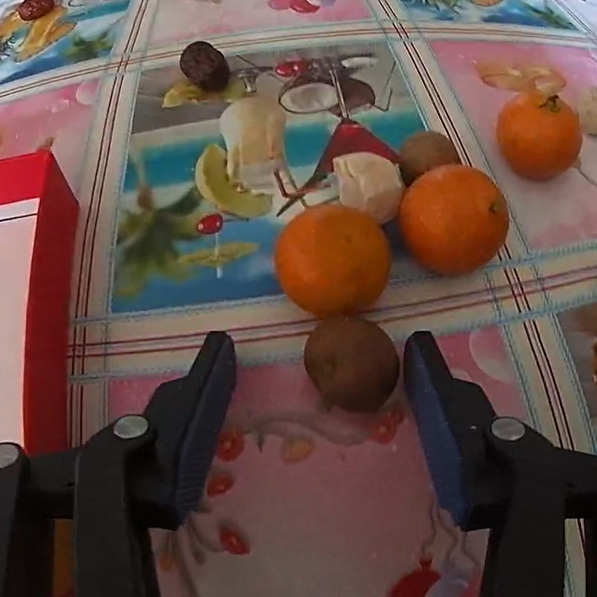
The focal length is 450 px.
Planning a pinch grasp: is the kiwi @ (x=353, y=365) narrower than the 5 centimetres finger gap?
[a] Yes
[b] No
[a] Yes
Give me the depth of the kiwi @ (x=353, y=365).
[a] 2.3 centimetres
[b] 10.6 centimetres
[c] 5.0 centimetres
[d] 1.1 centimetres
[b] 10.6 centimetres
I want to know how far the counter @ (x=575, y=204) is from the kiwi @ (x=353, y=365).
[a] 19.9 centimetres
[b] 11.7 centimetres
[b] 11.7 centimetres
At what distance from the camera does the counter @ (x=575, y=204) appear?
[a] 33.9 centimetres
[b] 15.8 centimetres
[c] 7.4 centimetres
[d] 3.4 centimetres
[b] 15.8 centimetres
